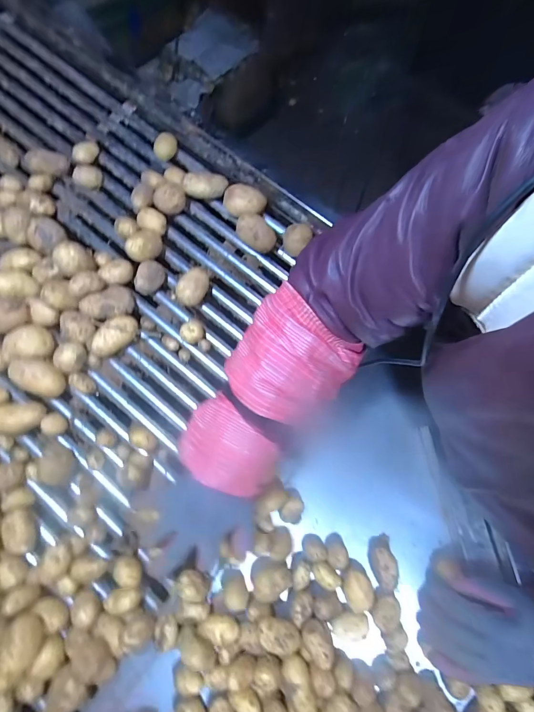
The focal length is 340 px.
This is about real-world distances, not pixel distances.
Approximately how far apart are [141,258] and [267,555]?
45.5 cm

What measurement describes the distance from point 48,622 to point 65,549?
0.078 metres

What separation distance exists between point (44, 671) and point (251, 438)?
0.356m

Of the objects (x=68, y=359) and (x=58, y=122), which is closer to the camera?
(x=68, y=359)

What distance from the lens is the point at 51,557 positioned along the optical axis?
15.77 inches

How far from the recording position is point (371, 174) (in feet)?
5.327

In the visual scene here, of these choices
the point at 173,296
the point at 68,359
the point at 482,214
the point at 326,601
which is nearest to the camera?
the point at 482,214

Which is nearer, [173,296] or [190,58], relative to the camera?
[173,296]

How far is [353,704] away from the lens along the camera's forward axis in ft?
1.267

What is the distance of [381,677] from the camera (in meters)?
0.402

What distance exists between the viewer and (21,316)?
46.4 centimetres

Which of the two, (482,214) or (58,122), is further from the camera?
(58,122)

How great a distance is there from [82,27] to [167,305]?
105.3 centimetres

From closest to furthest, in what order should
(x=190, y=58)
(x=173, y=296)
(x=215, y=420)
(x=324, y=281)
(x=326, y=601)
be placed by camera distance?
1. (x=324, y=281)
2. (x=215, y=420)
3. (x=326, y=601)
4. (x=173, y=296)
5. (x=190, y=58)

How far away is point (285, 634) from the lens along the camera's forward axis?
38.8 cm

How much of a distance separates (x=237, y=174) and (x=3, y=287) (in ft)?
1.305

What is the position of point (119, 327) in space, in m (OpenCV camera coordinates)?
(-0.210, -0.041, 0.489)

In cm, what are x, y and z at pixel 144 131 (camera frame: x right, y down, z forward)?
(-22.1, -40.6, 61.9)

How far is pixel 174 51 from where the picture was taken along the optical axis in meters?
1.310

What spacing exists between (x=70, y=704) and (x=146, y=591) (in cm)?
12.2

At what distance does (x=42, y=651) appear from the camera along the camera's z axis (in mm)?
385

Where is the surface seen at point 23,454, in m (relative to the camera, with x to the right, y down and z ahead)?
(-0.331, 0.134, 0.466)

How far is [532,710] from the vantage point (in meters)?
0.387
